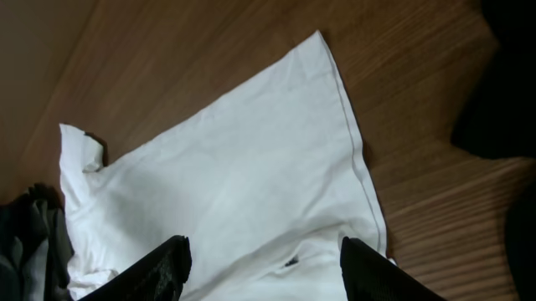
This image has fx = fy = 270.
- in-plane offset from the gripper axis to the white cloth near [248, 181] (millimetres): left 22, then down 100
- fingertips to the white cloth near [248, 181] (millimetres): 235
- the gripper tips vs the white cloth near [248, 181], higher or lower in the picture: lower
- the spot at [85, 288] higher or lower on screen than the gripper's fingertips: lower
